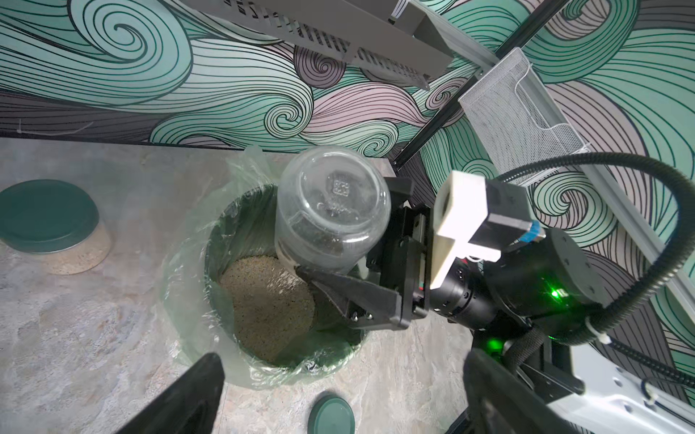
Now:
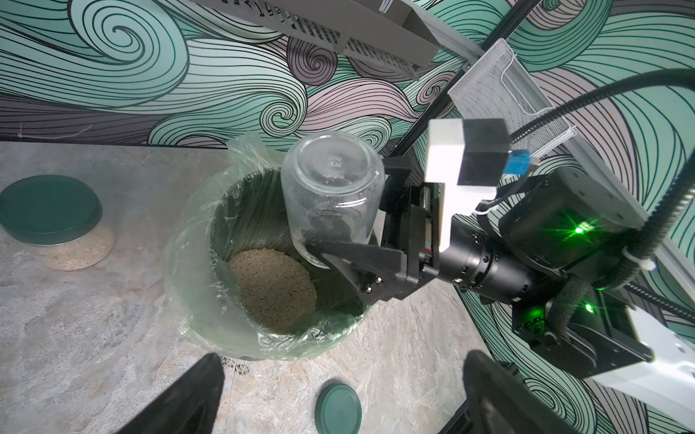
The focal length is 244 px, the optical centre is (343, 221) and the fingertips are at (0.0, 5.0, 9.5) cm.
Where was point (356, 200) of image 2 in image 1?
[359, 238]
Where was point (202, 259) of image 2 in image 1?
[195, 286]
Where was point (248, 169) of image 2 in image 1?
[248, 186]
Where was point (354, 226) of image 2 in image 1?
[351, 260]
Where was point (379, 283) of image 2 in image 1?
[370, 319]
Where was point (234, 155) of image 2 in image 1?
[234, 170]
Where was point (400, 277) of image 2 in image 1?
[394, 320]
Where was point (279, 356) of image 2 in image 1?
[272, 387]
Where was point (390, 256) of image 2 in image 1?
[386, 297]
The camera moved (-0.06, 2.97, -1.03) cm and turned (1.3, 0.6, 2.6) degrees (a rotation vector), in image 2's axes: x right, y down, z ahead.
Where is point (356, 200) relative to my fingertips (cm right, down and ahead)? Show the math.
In image 1: (359, 238)
Lens distortion: small
With the camera's turn undone = (359, 238) rotated by (-1.3, -0.6, -2.6) degrees = (357, 243)
Shift in y = 243 - 200 = 43 px
Pixels from centre = 243 - 221 = 22 px
Depth = (focal length × move down - pixels from centre × move ahead) / shift = (244 × 2.97 - 22 × (-1.03)) / 43 = (724.68 - (-22.66)) / 43 = 747.34 / 43 = 17.4 cm
Right of the camera = (x - centre x) × depth / focal length = (356 - 343) × 17.4 / 244 = 0.9 cm
Down from the camera = (y - centre y) × depth / focal length = (200 - 221) × 17.4 / 244 = -1.5 cm
From the fingertips = (right, down, depth) - fingertips = (0.9, -1.5, 17.4) - (0.0, 5.0, 9.5) = (0.9, -6.5, 7.9) cm
Is that point where the fingertips would close? no
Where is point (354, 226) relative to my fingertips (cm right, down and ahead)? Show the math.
In image 1: (351, 260)
Lens distortion: small
With the camera's turn undone = (351, 260) rotated by (-1.3, -0.6, -2.6) degrees = (350, 265)
Shift in y = 265 - 226 = 39 px
Pixels from centre = 265 - 221 = 44 px
Depth = (focal length × move down - pixels from centre × move ahead) / shift = (244 × 2.97 - 44 × (-1.03)) / 39 = (724.68 - (-45.32)) / 39 = 770 / 39 = 19.7 cm
Right of the camera = (x - centre x) × depth / focal length = (354 - 343) × 19.7 / 244 = 0.9 cm
Down from the camera = (y - centre y) × depth / focal length = (226 - 221) × 19.7 / 244 = 0.4 cm
From the fingertips = (right, down, depth) - fingertips = (0.9, 0.4, 19.7) - (0.0, 5.0, 9.5) = (0.9, -4.6, 10.2) cm
Is that point where the fingertips would close? no
